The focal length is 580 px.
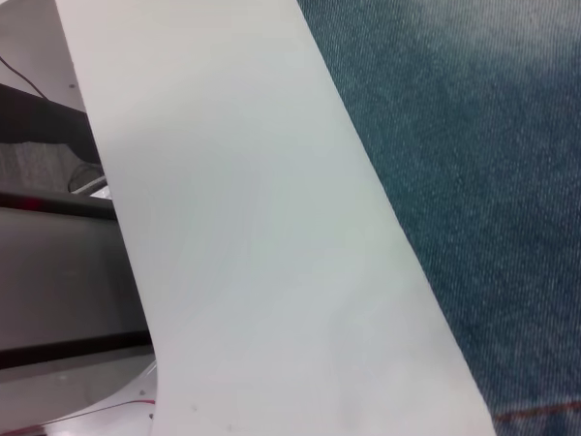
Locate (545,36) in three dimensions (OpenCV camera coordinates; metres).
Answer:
(0.082, -0.059, 0.190)

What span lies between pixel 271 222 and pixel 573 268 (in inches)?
4.20

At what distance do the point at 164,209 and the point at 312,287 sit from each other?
75 mm

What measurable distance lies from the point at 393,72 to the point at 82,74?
0.150 m

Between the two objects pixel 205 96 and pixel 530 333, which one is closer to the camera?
pixel 530 333

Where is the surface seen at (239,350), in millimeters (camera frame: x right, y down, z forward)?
(-20, 52, 229)

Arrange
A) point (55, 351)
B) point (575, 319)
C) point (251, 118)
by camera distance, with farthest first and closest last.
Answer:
point (55, 351) > point (251, 118) > point (575, 319)

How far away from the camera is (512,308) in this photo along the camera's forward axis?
18.7 cm

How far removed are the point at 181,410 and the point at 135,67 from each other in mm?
149

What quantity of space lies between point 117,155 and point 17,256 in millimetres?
274

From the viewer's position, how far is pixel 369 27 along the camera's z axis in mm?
216

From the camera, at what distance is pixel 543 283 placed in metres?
0.184

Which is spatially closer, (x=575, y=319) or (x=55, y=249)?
(x=575, y=319)

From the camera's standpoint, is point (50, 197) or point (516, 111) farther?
point (50, 197)

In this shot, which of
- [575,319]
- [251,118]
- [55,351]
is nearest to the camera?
[575,319]

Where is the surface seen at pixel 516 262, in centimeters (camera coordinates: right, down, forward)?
(7.2, 1.4, 18.8)

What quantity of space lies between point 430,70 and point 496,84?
23 millimetres

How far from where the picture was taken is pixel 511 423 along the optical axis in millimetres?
182

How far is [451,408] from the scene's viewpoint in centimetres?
19.4

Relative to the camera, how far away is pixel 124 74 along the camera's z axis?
26.6 centimetres

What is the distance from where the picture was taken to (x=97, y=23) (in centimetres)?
27.6

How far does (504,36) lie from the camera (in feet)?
0.642

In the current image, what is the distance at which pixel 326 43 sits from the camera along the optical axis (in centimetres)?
22.3
